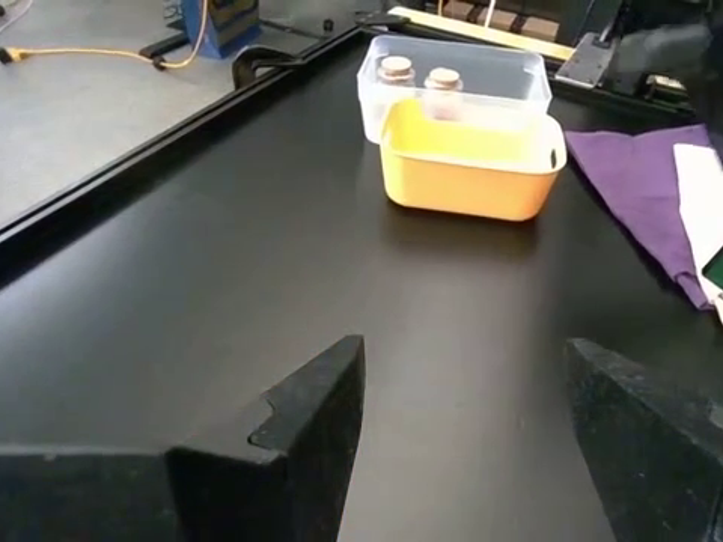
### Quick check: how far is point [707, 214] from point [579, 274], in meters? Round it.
0.15 meters

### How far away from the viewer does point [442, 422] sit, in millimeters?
288 millimeters

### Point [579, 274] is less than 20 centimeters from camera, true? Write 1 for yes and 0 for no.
0

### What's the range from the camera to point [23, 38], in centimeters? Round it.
294 centimeters

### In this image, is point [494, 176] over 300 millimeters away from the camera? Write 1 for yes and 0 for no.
1

